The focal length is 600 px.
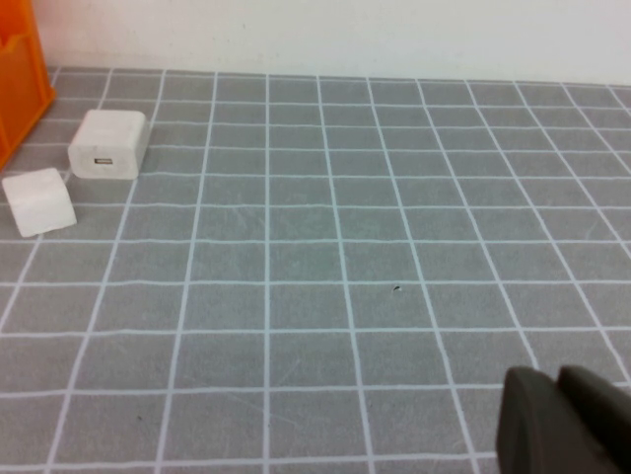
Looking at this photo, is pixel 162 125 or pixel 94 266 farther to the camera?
pixel 162 125

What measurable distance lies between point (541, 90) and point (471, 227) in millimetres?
238

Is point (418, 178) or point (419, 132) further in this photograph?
point (419, 132)

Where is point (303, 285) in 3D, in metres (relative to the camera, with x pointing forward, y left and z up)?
(0.357, 0.006, -0.022)

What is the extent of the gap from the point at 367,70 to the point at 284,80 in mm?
80

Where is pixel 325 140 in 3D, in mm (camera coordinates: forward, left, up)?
(482, -10, 88)

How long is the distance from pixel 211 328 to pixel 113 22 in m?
0.338

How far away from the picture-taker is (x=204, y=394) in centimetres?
29.7

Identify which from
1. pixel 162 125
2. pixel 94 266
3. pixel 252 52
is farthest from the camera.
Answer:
pixel 252 52

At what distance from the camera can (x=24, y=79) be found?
1.465 ft

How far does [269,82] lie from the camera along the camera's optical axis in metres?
0.550

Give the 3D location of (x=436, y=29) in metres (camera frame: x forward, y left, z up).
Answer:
(0.548, -0.112, 0.201)

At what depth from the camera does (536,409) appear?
9.6cm

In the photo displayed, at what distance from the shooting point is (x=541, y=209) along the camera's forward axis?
1.410 feet

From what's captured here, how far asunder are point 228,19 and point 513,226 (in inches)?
12.15

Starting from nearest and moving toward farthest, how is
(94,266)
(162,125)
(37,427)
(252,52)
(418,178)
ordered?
(37,427) < (94,266) < (418,178) < (162,125) < (252,52)

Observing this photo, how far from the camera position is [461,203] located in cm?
42.9

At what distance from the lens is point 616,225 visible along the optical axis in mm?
422

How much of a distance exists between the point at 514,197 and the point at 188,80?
30.2cm

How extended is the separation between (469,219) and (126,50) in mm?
346

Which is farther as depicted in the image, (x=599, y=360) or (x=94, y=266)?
(x=94, y=266)

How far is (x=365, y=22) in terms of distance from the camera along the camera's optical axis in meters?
0.541

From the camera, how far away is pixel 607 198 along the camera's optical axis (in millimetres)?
446
